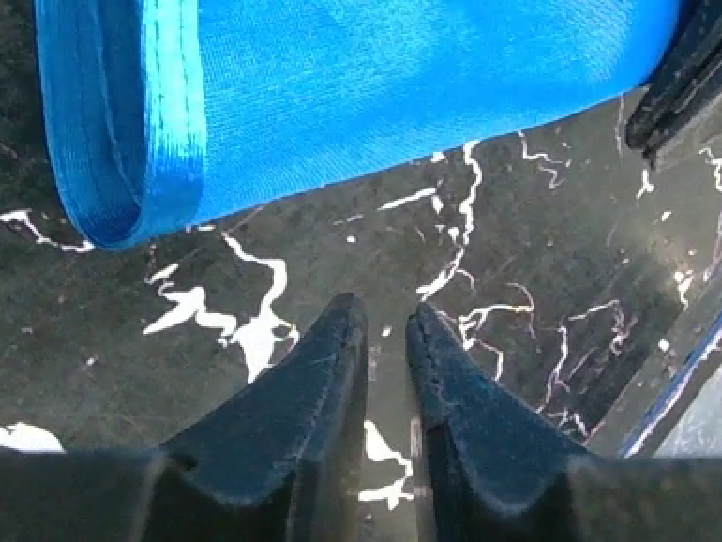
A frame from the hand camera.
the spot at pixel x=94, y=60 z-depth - 116 mm
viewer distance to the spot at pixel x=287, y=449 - 80 mm
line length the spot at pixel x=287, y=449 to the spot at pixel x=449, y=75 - 92 mm
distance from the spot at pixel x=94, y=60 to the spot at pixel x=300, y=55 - 31 mm
